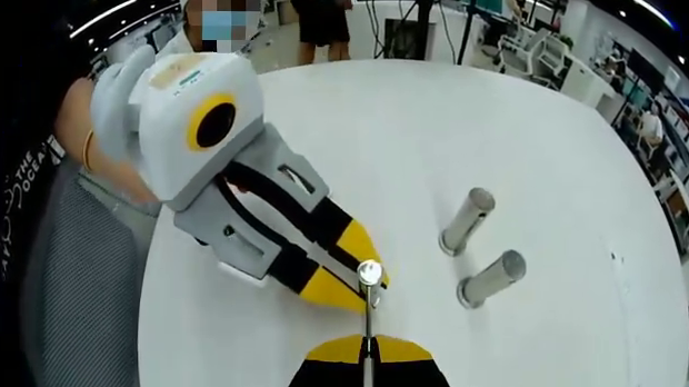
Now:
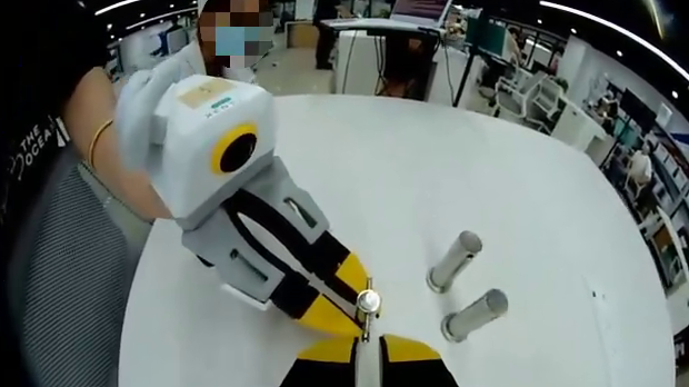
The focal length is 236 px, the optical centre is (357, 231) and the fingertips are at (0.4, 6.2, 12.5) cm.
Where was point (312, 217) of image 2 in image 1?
[310, 183]
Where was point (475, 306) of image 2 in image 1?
[491, 269]
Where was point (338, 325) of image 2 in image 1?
[340, 299]
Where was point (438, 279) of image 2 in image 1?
[451, 241]
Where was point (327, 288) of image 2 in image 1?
[330, 258]
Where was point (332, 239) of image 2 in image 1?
[333, 205]
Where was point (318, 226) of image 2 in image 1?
[316, 192]
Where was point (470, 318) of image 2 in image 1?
[487, 282]
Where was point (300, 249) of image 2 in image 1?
[300, 219]
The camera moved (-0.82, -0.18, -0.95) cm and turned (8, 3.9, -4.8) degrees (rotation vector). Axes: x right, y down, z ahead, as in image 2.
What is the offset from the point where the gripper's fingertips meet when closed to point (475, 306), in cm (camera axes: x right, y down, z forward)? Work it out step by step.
Same point in image 1: (491, 269)
Lens distortion: too large to triangulate
Depth by eye ≈ 14.0 cm
Right of the camera ≈ 8.0 cm
Down from the camera ≈ 5.0 cm
Offset = (right, down, depth) - fingertips = (8.0, 5.0, 14.0) - (0.4, 6.2, 12.5) = (7.6, -1.2, 1.5) cm
Between the fingers? no
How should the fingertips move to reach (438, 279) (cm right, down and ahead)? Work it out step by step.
Same point in image 1: (451, 241)
Lens distortion: small
Without the rotation = (451, 241) rotated by (-8, -3.9, 4.8) degrees = (432, 281)
Disparity in x = 432 - 438 = -6 px, too small to triangulate
Depth by eye ≈ 19.0 cm
Right of the camera ≈ 6.9 cm
Down from the camera ≈ 4.1 cm
Offset = (right, down, depth) - fingertips = (6.9, 4.1, 19.0) - (0.4, 6.2, 12.5) = (6.5, -2.1, 6.5) cm
Between the fingers? no
